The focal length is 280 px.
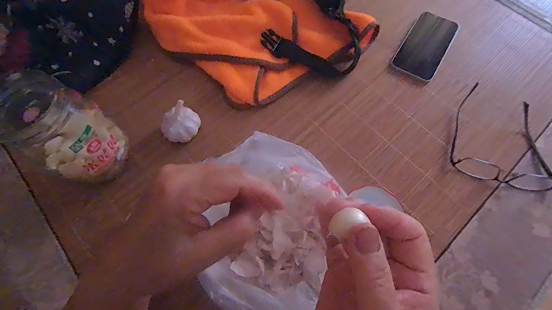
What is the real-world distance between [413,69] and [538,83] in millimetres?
203

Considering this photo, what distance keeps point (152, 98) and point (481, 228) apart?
1.727 ft

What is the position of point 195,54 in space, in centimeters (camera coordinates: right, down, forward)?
(-13.6, -17.0, 46.9)

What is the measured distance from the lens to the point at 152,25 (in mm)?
469

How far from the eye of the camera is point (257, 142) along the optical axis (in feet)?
1.134

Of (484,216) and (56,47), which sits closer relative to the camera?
(484,216)

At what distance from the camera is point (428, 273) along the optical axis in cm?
17.3

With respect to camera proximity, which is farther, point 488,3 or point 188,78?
point 488,3

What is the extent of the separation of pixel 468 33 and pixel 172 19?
517 millimetres

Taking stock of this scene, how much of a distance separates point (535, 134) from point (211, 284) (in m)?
0.512

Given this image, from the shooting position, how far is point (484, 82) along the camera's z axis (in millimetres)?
457

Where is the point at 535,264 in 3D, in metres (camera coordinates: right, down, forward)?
(0.330, 0.140, 0.352)

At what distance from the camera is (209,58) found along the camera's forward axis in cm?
46.3

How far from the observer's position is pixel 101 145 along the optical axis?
0.329m

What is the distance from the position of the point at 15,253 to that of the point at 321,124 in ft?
1.582

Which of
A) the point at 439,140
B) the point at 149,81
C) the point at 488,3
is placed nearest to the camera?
the point at 439,140

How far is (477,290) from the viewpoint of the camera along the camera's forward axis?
1.122 feet

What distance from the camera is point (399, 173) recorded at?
40.1 cm

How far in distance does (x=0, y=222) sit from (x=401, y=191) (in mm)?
576

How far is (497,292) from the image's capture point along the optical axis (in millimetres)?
340

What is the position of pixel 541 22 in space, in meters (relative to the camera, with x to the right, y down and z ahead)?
(0.490, -0.245, 0.509)

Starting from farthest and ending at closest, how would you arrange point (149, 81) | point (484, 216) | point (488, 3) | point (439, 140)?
point (488, 3) > point (149, 81) > point (439, 140) > point (484, 216)

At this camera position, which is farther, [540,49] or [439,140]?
[540,49]
